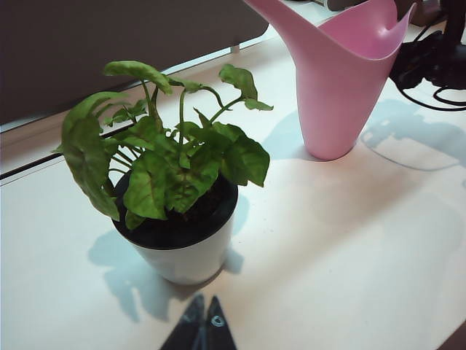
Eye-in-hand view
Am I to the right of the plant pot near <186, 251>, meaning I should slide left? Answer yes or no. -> yes
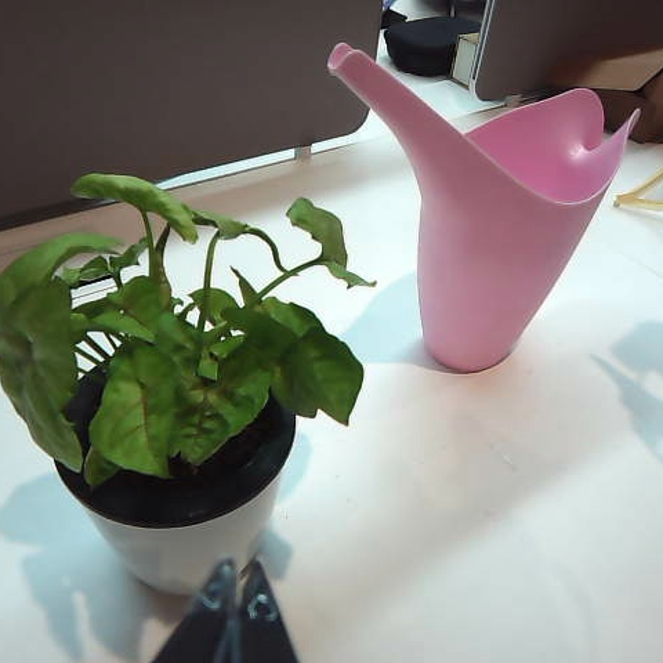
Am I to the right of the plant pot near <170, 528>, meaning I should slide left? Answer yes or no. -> yes
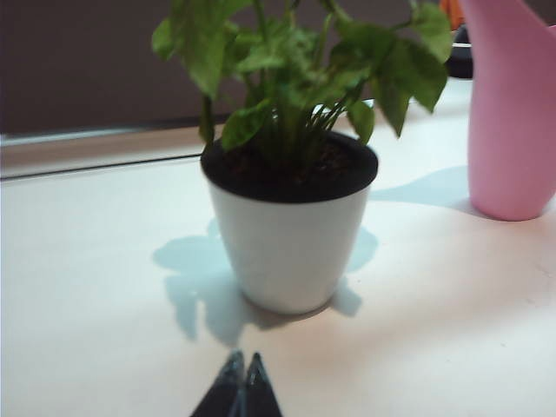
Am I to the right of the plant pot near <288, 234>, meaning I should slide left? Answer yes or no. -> no
